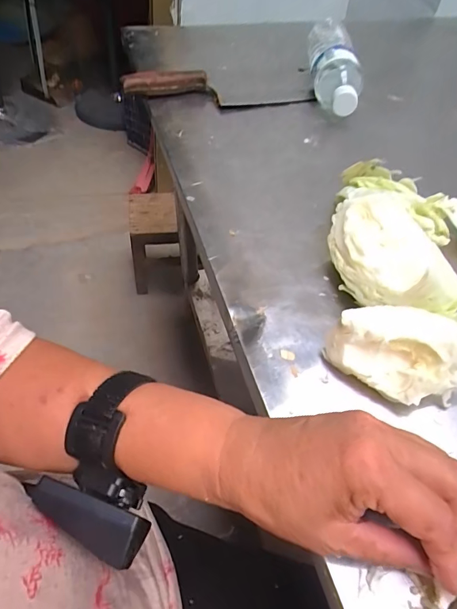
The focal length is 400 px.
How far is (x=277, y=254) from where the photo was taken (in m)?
0.372

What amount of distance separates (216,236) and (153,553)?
0.313m

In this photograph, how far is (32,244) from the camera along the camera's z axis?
1417mm

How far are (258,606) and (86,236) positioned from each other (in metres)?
1.361

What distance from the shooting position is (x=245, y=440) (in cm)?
22.5

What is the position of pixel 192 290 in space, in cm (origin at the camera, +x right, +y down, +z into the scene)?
(-10.1, -3.8, 113.7)

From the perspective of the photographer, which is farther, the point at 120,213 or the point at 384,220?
the point at 120,213

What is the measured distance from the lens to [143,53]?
26.45 inches

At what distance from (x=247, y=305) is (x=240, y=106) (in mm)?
371

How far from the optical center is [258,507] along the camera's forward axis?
0.687ft

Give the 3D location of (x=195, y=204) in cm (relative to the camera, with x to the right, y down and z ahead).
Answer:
(-3.4, -10.4, 42.1)

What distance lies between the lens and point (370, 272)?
12.44 inches

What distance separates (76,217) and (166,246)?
0.612m

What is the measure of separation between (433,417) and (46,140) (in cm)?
210.4

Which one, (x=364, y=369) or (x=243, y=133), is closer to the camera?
(x=364, y=369)

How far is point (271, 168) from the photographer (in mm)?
475

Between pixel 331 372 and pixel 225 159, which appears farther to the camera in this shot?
pixel 225 159

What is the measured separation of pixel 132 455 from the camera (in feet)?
0.765

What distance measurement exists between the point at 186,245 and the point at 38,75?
2080mm

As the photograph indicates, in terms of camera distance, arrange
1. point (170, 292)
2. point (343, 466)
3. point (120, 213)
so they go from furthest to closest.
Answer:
point (120, 213)
point (170, 292)
point (343, 466)

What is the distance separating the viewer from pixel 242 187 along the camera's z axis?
43.8 centimetres

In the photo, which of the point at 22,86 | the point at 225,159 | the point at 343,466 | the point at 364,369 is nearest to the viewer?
the point at 343,466

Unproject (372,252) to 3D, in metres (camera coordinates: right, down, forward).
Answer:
(0.126, -0.045, 0.353)
